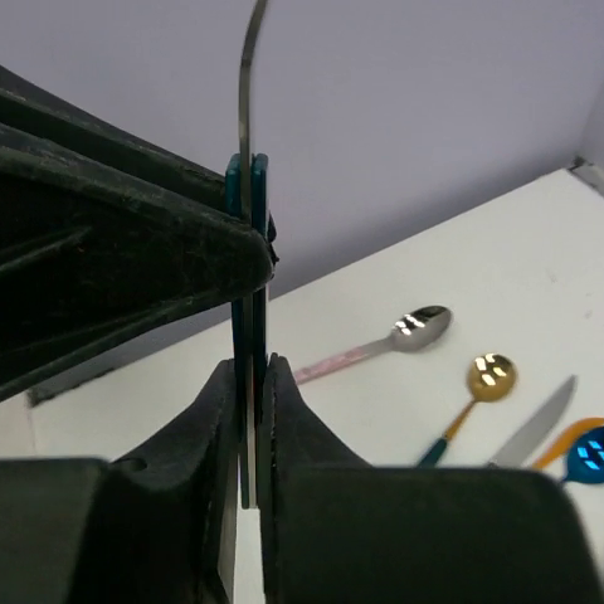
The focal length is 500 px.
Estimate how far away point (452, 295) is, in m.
0.530
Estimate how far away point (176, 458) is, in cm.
7.7
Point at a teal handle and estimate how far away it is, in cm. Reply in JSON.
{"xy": [442, 441], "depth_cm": 43.2}
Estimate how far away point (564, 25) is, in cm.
49.2
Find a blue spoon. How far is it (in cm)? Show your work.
Location: (602, 453)
Edge pixels: (597, 428), (597, 483)
Size in pixels = 483 - 428 = 55 px
Actual size ≈ 4.4 cm
Distance from the camera = focal length * actual size / size in pixels = 500 * 4.4 / 55 = 40.0 cm
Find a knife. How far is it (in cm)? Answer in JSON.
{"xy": [531, 433], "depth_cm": 42.9}
